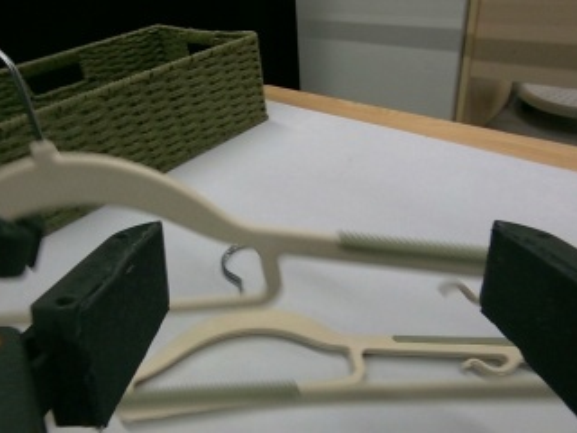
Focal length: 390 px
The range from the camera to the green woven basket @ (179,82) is 46.1 cm.
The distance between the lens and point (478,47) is 135.5 cm.
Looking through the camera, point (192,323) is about 29.3 cm away.
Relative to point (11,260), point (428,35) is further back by 124.9 cm.
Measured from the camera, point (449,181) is 39.7 cm away.
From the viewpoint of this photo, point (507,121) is 175.0 cm away.
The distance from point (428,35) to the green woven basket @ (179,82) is 123.8 cm.
